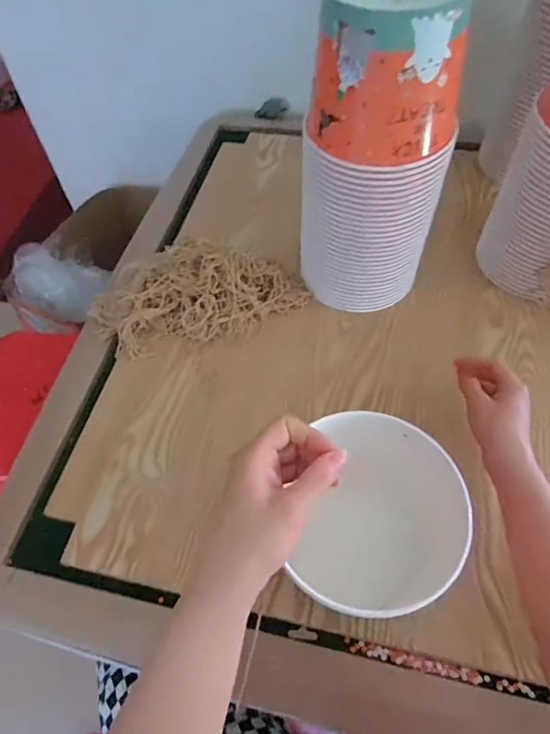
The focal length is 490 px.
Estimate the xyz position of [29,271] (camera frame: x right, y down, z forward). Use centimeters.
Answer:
(-49.1, -19.1, 96.2)

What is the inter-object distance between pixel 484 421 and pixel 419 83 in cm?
32.1

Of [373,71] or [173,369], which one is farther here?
[173,369]

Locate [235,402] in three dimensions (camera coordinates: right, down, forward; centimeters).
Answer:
(-5.1, 4.6, 62.3)

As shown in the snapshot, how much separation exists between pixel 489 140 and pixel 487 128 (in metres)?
0.020

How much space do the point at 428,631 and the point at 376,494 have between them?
0.137m

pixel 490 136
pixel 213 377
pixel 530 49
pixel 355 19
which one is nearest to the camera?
pixel 355 19

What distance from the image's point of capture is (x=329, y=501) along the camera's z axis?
0.489 meters

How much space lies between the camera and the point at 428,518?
458 mm

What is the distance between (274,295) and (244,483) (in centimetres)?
40.9

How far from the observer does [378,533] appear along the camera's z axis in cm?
47.4

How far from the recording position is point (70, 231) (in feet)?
3.594

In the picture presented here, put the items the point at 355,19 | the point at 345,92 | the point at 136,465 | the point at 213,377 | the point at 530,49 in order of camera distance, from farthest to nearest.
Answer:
the point at 530,49
the point at 213,377
the point at 136,465
the point at 345,92
the point at 355,19

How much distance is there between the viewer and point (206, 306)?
64.7cm

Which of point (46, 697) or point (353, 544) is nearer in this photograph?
point (353, 544)

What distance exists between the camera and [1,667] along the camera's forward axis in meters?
0.637

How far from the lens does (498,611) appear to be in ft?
1.557

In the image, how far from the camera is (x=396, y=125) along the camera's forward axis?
45.7 cm

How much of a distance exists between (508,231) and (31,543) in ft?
2.296

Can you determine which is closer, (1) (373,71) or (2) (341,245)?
(1) (373,71)

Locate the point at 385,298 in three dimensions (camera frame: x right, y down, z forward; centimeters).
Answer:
(14.6, -9.1, 64.5)

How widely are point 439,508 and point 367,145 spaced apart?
35.5 cm

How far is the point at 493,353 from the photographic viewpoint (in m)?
0.639
